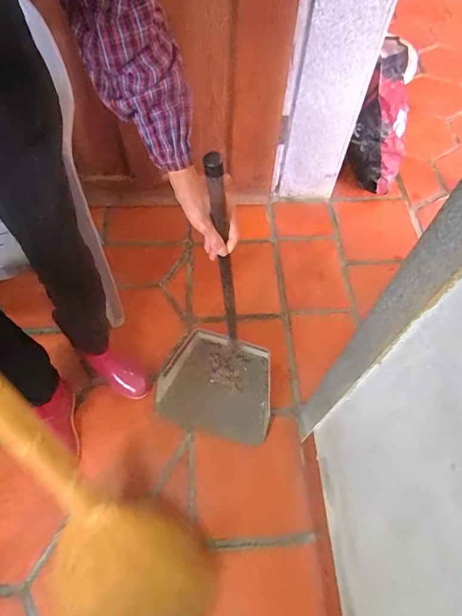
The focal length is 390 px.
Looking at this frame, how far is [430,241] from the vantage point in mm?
351

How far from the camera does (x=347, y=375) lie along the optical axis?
0.576 metres

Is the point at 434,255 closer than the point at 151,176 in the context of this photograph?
Yes

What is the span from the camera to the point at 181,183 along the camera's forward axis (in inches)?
20.38

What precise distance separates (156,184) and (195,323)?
45.5 centimetres

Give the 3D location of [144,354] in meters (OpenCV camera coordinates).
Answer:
(-0.219, 0.119, 0.989)

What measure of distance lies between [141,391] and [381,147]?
0.953m

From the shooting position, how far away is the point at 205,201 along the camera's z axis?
52.3 cm

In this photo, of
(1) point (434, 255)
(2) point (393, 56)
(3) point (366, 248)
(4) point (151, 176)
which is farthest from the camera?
(3) point (366, 248)

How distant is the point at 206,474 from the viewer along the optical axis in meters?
0.971

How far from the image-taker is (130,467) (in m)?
0.866

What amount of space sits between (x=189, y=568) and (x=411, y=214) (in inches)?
44.01

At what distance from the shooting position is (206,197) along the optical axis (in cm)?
52.0

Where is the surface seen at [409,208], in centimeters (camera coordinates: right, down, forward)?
(55.6, -31.2, 121.7)

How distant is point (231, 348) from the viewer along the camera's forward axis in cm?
96.9

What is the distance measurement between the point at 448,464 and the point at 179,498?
62.1 cm

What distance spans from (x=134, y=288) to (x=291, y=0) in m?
0.759

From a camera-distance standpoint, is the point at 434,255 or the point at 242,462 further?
the point at 242,462

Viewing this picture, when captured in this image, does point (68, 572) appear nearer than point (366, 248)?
Yes

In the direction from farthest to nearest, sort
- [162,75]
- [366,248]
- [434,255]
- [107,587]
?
[366,248]
[107,587]
[162,75]
[434,255]

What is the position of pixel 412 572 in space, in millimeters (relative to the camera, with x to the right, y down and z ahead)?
(204, 298, 439)

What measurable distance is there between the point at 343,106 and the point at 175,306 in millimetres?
680

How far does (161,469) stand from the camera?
2.826 feet
